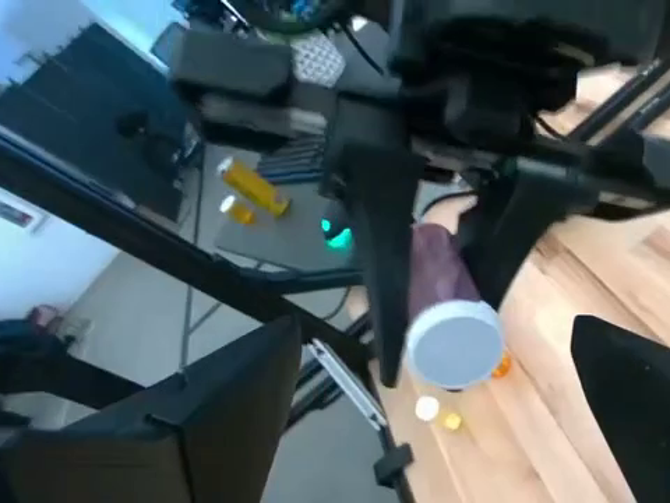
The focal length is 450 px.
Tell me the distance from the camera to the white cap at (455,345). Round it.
0.13 m
